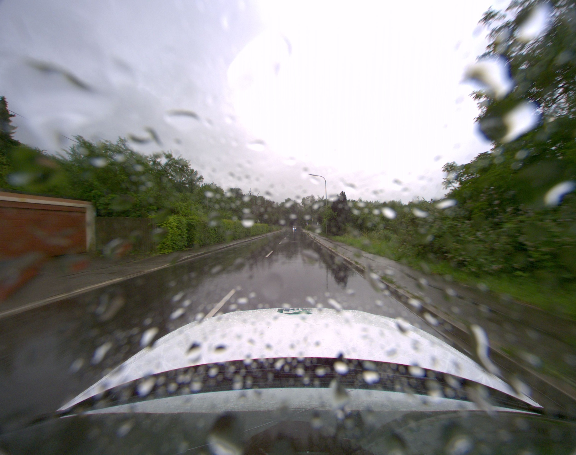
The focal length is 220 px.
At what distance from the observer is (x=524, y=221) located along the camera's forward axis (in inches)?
234

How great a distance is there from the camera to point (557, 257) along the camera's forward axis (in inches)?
170

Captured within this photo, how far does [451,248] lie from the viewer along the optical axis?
682cm

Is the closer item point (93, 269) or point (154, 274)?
point (93, 269)

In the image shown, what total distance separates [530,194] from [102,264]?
50.2 ft

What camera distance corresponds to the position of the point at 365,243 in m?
15.6

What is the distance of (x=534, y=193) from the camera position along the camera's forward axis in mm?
6555

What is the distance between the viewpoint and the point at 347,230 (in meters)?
21.7

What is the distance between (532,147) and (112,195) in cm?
1801

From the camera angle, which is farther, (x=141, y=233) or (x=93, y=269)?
(x=141, y=233)

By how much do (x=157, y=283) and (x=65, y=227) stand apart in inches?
196

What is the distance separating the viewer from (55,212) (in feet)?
32.9

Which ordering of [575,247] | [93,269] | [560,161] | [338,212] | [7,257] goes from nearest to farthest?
[575,247] < [560,161] < [93,269] < [7,257] < [338,212]

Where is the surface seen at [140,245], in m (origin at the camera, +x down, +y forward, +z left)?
(1.03, 11.82, 8.31)

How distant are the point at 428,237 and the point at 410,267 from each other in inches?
72.0

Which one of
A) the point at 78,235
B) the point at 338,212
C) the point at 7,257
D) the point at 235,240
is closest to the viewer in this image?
the point at 7,257

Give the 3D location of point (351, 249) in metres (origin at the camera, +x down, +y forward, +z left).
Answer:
(1.43, 13.33, -3.68)

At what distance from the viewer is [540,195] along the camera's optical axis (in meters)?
6.22

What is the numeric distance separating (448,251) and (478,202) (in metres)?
2.03

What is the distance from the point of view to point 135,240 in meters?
11.8

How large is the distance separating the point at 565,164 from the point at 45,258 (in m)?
18.1

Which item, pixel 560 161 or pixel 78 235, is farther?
pixel 78 235

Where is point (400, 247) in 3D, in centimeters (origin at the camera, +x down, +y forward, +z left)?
(99, 1026, -517)
